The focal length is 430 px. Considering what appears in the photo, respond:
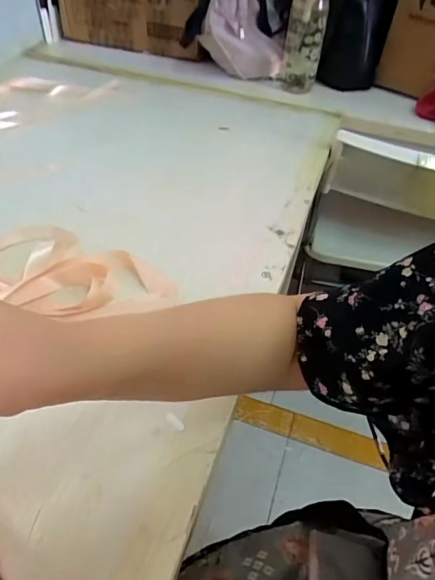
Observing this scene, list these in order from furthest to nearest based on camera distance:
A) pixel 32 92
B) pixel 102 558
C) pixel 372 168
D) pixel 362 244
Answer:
pixel 362 244 > pixel 32 92 > pixel 372 168 > pixel 102 558

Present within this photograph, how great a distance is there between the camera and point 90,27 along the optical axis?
3.363 ft

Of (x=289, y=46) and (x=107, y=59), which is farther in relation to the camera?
(x=107, y=59)

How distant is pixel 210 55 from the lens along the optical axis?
0.95m

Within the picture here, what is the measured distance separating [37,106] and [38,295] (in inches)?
20.56

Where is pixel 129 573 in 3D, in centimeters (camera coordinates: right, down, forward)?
(-5.7, 18.5, 28.3)

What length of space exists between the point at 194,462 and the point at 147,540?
0.06m

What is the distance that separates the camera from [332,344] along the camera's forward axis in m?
0.29

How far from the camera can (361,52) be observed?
0.86 m

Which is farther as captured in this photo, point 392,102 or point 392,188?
point 392,102

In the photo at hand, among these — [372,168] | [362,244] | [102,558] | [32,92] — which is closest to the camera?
[102,558]

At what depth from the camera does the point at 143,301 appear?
0.45 metres

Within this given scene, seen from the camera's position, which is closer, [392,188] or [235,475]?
[392,188]

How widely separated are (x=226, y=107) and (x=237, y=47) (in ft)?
0.61

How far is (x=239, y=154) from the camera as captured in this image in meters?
0.74

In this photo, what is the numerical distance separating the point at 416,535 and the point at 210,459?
0.15m

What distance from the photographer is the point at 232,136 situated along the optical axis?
75.1cm

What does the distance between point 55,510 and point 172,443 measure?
0.10m

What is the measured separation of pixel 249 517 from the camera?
103.6 centimetres

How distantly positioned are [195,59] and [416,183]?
55.2 centimetres

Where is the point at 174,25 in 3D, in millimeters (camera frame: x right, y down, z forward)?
(-93, -577, 936)

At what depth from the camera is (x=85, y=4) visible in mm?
1020

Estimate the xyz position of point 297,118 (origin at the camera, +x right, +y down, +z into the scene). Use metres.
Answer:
(0.149, -0.322, 0.805)
